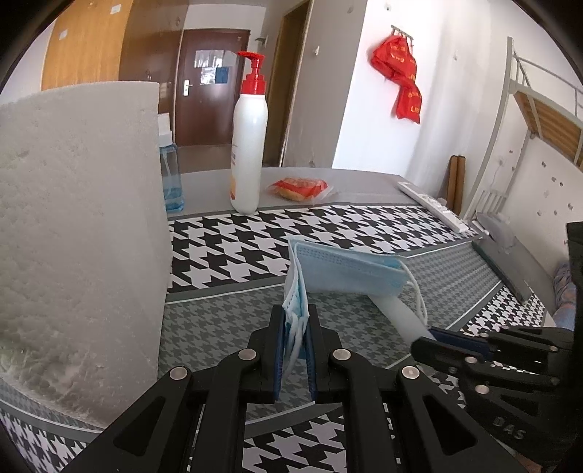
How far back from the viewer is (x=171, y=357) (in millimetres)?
127

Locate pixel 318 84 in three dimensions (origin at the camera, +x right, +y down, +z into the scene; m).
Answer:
(0.178, -1.205, 1.259)

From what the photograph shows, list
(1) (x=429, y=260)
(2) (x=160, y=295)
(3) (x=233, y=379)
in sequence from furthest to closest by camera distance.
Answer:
(1) (x=429, y=260)
(2) (x=160, y=295)
(3) (x=233, y=379)

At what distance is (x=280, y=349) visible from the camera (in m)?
0.09

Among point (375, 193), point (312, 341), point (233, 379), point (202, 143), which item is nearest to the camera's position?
point (233, 379)

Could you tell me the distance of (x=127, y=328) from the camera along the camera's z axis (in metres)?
0.09

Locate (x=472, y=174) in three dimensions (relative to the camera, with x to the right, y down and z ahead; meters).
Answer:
(1.880, -0.822, 1.681)

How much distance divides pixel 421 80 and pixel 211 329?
5.999ft

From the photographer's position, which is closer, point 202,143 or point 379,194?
point 379,194

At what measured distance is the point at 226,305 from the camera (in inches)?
6.73

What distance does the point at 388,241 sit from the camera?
279mm

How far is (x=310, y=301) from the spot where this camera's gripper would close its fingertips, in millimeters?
59

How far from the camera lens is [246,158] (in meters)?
0.23

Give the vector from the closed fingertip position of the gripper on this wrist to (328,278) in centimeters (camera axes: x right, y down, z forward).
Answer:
(2.7, -1.6, 3.6)

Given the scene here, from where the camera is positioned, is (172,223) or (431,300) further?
(172,223)

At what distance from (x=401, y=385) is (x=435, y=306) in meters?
0.18

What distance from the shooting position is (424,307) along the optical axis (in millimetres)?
164

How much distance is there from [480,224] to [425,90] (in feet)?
3.41

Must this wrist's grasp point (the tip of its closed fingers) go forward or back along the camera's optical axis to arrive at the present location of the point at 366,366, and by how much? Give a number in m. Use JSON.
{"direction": "back", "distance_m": 0.060}

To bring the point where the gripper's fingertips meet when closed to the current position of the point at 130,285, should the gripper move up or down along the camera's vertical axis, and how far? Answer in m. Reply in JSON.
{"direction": "up", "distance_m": 0.018}

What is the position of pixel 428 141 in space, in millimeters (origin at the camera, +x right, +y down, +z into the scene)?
(1105, -913, 1425)

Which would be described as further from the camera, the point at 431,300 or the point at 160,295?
the point at 431,300

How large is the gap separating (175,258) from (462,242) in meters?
0.45

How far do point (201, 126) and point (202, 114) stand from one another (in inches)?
8.26

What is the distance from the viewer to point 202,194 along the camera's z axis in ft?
1.00

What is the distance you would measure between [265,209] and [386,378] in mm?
259

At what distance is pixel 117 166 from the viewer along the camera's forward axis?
0.07m
